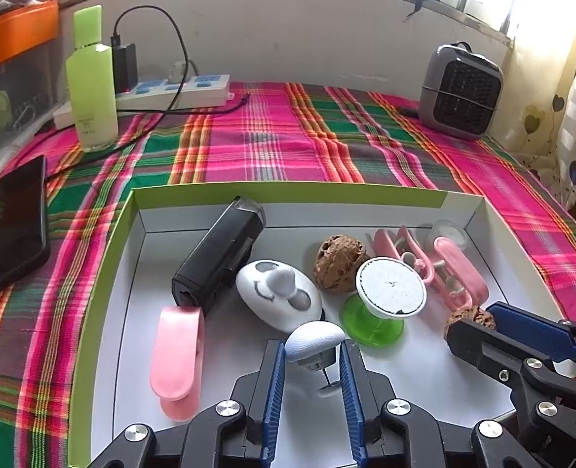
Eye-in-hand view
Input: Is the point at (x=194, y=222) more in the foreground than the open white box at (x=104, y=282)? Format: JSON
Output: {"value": false}
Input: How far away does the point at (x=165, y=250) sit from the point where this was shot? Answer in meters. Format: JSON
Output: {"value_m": 0.172}
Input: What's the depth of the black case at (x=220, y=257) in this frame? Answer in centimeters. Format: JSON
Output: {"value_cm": 14.0}
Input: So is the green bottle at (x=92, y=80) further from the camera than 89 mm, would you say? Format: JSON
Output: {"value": true}
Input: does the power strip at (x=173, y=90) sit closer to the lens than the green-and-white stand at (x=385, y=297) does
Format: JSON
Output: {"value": false}
